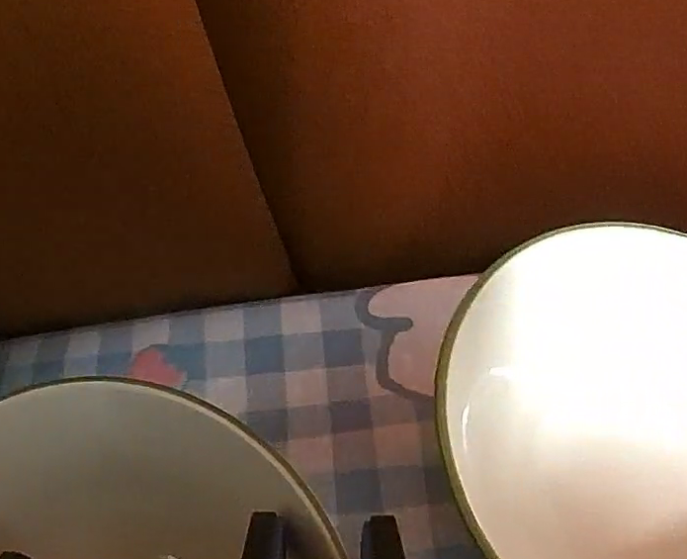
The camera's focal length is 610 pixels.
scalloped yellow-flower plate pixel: No scalloped yellow-flower plate visible.
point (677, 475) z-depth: 0.159 m.
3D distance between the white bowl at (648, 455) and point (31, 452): 0.173 m.
